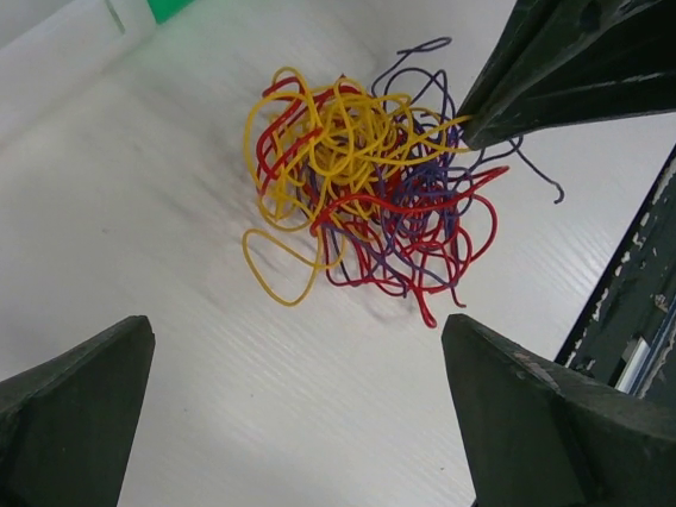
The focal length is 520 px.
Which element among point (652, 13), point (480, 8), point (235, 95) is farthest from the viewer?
point (480, 8)

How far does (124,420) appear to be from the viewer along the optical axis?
4.69 inches

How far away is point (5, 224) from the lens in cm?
22.2

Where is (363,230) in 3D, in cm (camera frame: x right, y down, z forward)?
(1.3, -1.2, 27.0)

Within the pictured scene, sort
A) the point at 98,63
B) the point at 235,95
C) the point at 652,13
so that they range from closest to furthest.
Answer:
the point at 652,13 < the point at 98,63 < the point at 235,95

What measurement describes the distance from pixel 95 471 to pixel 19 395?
1.12 inches

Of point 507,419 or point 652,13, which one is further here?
point 652,13

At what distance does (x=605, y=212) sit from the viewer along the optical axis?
371 mm

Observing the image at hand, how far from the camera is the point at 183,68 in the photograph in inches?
10.07

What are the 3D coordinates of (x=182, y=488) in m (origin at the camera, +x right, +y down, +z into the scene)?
(-0.078, 0.118, 0.251)

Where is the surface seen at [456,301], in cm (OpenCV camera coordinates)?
(7.1, 2.9, 31.8)

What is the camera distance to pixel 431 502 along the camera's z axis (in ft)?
1.015

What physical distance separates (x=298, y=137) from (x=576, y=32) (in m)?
0.131

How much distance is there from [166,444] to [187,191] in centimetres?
12.7

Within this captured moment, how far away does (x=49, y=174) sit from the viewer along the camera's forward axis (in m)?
0.230

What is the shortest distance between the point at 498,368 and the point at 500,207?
0.242 meters

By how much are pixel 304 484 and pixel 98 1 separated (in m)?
0.252

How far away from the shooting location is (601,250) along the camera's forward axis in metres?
0.369

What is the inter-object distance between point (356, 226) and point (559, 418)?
191mm

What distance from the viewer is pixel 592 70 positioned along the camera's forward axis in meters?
0.178

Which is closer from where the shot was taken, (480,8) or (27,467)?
(27,467)

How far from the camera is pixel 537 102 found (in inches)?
7.62

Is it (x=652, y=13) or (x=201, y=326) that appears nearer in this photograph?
(x=652, y=13)
